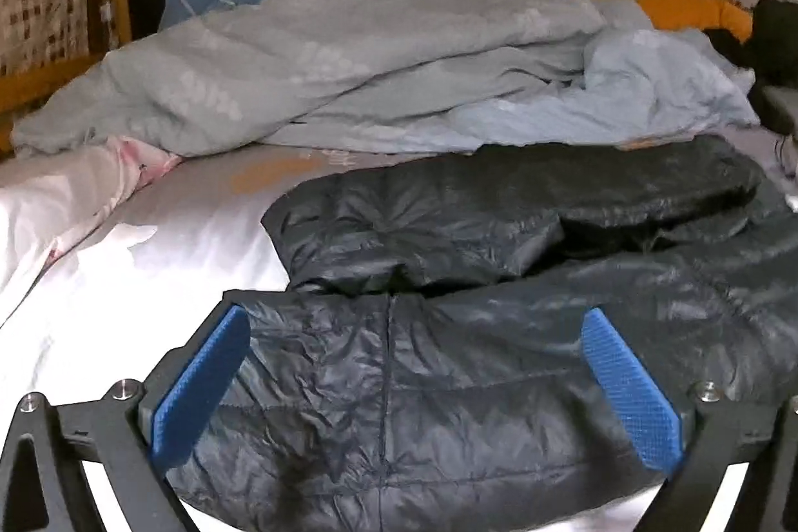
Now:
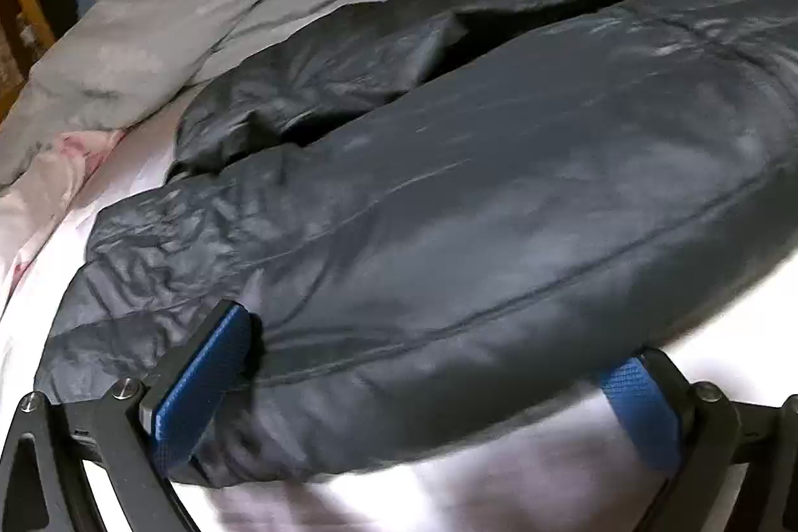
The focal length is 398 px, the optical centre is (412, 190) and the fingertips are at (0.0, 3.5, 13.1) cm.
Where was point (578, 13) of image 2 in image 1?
[645, 236]
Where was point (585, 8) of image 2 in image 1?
[650, 229]
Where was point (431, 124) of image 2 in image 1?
[539, 323]
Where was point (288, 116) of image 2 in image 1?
[427, 274]
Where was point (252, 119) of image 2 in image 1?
[398, 268]
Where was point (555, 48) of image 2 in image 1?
[631, 286]
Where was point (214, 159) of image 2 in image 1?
[355, 288]
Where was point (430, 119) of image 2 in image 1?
[539, 318]
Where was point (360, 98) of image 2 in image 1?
[480, 273]
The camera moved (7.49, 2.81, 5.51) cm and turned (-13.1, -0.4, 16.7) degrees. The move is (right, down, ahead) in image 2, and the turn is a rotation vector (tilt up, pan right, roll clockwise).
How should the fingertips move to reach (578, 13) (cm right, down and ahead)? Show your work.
Same point in image 1: (645, 236)
Lens distortion: too large to triangulate
Depth by eye: about 20.8 cm
Right of the camera: about 10.0 cm
Down from the camera: about -10.6 cm
From the fingertips = (right, down, depth) - fingertips = (10.0, -10.6, 20.8) - (0.0, 3.5, 13.1) = (10.0, -14.1, 7.7) cm
Between the fingers? no
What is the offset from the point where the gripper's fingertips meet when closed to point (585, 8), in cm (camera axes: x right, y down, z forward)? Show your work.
Same point in image 1: (650, 229)
Lens distortion: too large to triangulate
Depth by eye: about 20.8 cm
Right of the camera: about 10.6 cm
Down from the camera: about -11.1 cm
From the fingertips = (right, down, depth) - fingertips = (10.6, -11.1, 20.8) - (0.0, 3.5, 13.1) = (10.6, -14.6, 7.7) cm
Between the fingers? no
